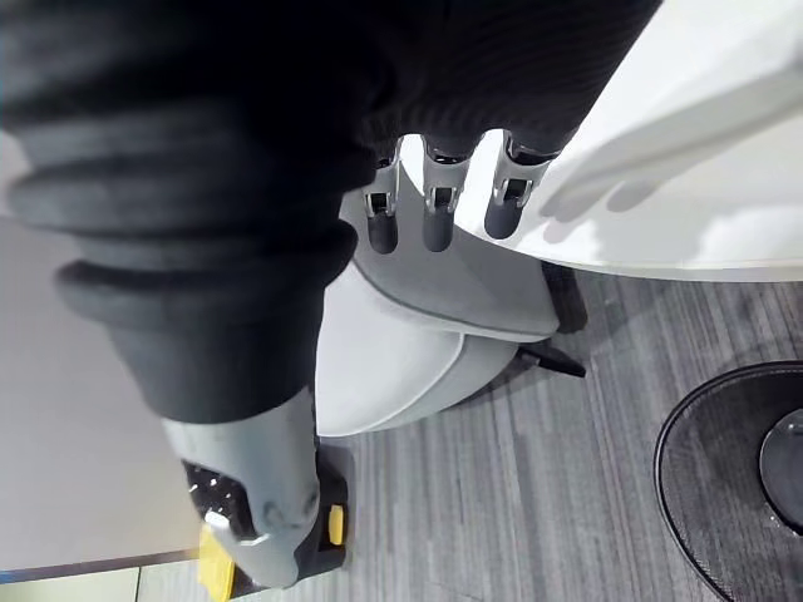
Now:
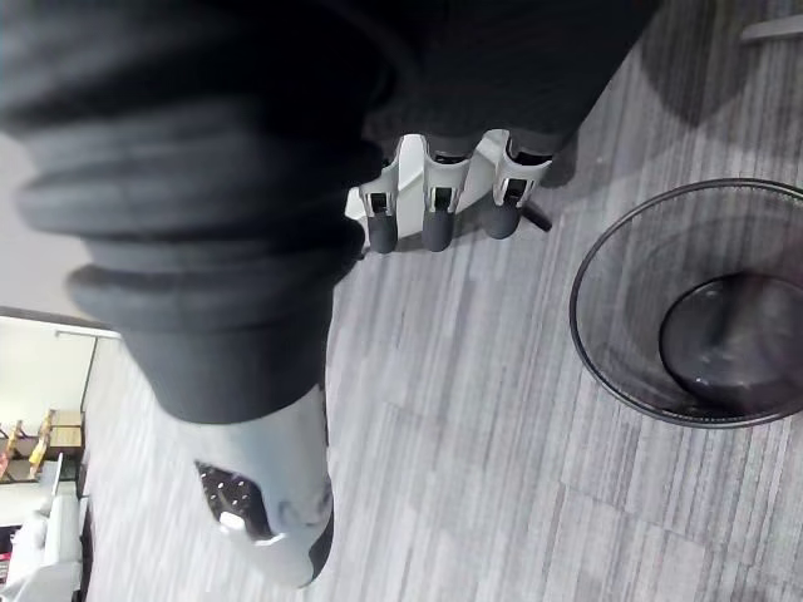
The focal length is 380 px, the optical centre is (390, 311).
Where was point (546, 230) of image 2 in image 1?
[581, 376]
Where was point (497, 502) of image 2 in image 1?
out of view
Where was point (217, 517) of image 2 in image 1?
on the gripper
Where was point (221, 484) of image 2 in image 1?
on the gripper
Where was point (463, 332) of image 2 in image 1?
[533, 499]
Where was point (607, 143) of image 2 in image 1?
[609, 285]
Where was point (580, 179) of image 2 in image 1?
[595, 322]
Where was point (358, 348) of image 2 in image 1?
[419, 527]
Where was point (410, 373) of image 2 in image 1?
[488, 554]
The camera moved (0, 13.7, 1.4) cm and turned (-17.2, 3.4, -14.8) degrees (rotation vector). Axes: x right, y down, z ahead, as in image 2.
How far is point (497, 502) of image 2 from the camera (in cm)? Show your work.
Match in image 1: out of view, so can't triangulate
Estimated depth ≈ 68.8 cm
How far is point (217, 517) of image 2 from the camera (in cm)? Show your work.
Match in image 1: it moves with the camera, so can't triangulate
Estimated depth ≈ 6.3 cm
